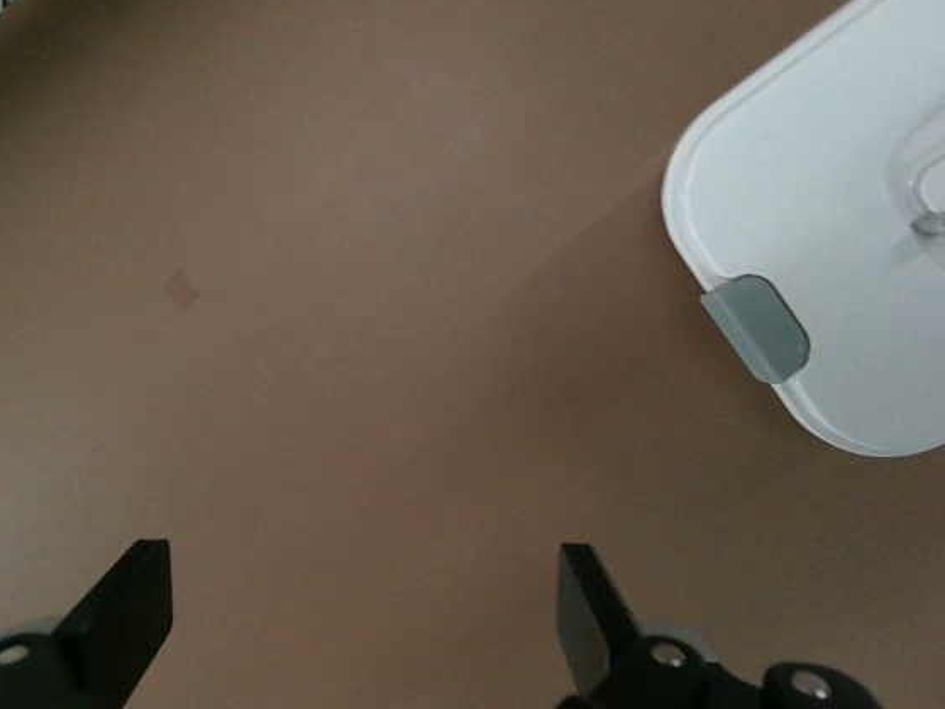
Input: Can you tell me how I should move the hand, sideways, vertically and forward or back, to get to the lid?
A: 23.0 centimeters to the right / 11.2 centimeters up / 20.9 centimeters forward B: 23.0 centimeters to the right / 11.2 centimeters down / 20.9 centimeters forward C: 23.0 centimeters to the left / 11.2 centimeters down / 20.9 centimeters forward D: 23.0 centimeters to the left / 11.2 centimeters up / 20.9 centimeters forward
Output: A
